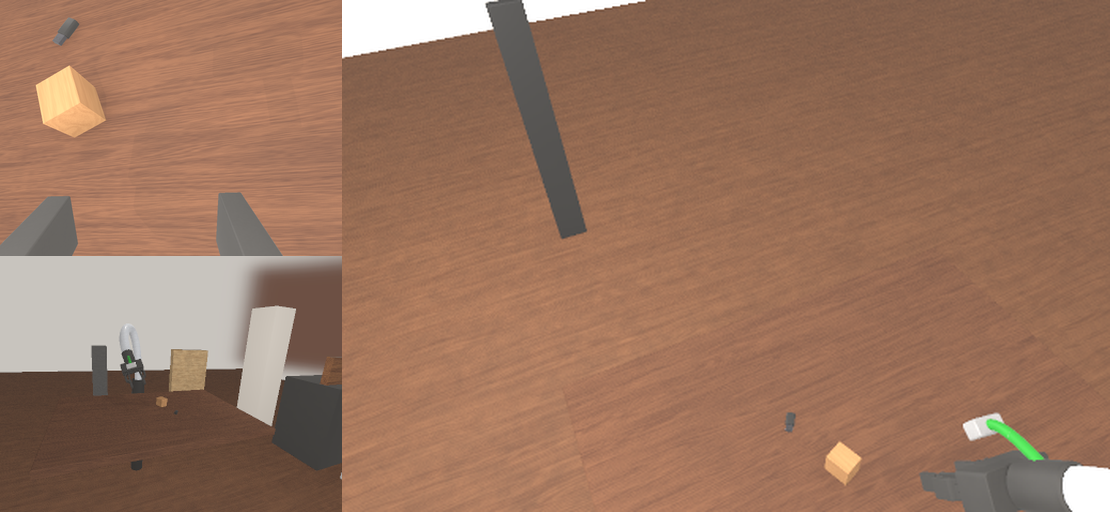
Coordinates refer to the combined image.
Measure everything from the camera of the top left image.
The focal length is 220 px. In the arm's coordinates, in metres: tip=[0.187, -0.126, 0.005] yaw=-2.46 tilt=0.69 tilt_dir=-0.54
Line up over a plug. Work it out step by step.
Plug: at (65, 31)
Going straight down, the gripper lands at: (186, 215)
Gap right in the image ≈ -0.129 m
Gap up in the image ≈ 0.196 m
Image right, in the arm's axes = (cos(yaw), sin(yaw)) = (cos(-2.46), sin(-2.46)) = (-0.777, -0.630)
Image up, in the arm's axes = (-sin(yaw), cos(yaw)) = (0.630, -0.777)
Move = gap right × image right + gap up × image up = -0.129 × (-0.777, -0.630) + 0.196 × (0.630, -0.777) = (0.224, -0.071) m
Goal = tip + move = (0.187, -0.126) + (0.224, -0.071) = (0.411, -0.197) m
Distance to move = √(0.224² + (-0.071)²) = 0.235 m
Lined up already (within 0.02 m)? 0.235 ≥ 0.02, so no
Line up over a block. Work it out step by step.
Block: at (69, 103)
Going straight down, the gripper lands at: (186, 215)
Gap right in the image ≈ -0.082 m
Gap up in the image ≈ 0.083 m
Image right, in the arm's axes = (cos(yaw), sin(yaw)) = (cos(-2.46), sin(-2.46)) = (-0.777, -0.630)
Image up, in the arm's axes = (-sin(yaw), cos(yaw)) = (0.630, -0.777)
Move = gap right × image right + gap up × image up = -0.082 × (-0.777, -0.630) + 0.083 × (0.630, -0.777) = (0.116, -0.013) m
Goal = tip + move = (0.187, -0.126) + (0.116, -0.013) = (0.303, -0.139) m
Distance to move = √(0.116² + (-0.013)²) = 0.117 m
Lined up already (within 0.02 m)? 0.117 ≥ 0.02, so no
